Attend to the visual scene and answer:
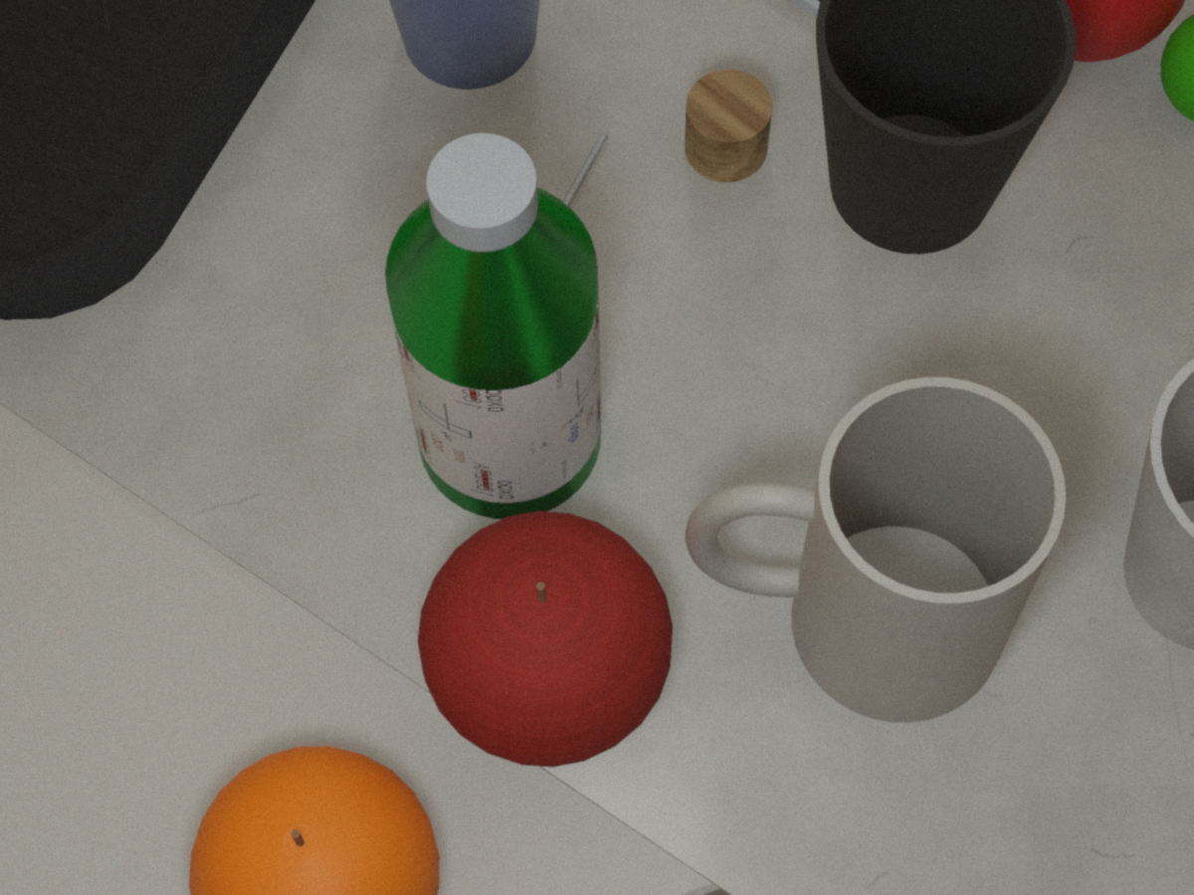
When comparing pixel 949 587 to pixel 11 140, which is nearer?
pixel 949 587

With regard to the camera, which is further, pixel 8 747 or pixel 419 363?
pixel 8 747

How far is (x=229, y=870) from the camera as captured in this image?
25.07 inches

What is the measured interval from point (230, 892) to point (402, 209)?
269 mm

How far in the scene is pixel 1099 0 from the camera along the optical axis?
0.767 meters

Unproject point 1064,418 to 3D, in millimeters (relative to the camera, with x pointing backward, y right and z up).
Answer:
(-759, 160, 10)

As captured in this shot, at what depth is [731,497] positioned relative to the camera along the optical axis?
648mm

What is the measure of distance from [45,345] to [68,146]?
79 mm

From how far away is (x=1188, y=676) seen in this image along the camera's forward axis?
0.721 metres

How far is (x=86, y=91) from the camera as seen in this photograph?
81.4 centimetres

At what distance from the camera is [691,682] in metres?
0.722

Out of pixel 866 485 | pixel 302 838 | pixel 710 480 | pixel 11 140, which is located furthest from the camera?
pixel 11 140

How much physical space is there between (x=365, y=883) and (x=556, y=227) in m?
0.195

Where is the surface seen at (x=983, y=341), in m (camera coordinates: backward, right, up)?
(-0.772, 0.134, 0.037)

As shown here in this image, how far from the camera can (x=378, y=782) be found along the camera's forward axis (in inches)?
25.74

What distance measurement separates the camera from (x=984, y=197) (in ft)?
2.460

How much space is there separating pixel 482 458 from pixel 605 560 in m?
0.059
